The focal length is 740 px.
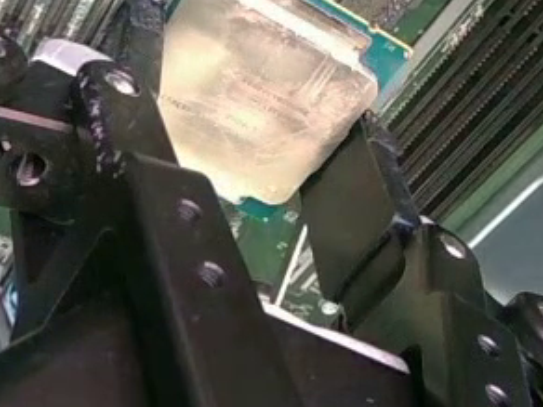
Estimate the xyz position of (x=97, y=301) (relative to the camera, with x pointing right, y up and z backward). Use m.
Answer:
(-0.019, -0.010, -0.078)

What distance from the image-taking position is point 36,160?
4.11 inches

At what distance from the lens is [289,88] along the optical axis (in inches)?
5.58

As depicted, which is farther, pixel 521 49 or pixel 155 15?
pixel 521 49

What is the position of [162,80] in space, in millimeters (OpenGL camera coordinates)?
(-21, 24, -140)

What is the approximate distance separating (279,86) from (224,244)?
0.063m

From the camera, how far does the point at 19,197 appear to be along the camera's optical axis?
10.3 cm

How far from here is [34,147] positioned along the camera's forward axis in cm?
10.1

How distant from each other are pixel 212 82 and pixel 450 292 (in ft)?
0.195

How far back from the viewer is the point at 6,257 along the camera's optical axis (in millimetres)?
250

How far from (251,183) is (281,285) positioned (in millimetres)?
116

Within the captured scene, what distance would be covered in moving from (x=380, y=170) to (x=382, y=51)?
0.97 inches

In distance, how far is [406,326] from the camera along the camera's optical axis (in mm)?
108

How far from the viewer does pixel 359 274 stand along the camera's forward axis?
5.15 inches

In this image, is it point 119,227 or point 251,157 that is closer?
point 119,227

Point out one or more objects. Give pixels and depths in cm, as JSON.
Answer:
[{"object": "cpu", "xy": [259, 93], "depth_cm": 14.2}]

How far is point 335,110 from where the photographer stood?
145 millimetres
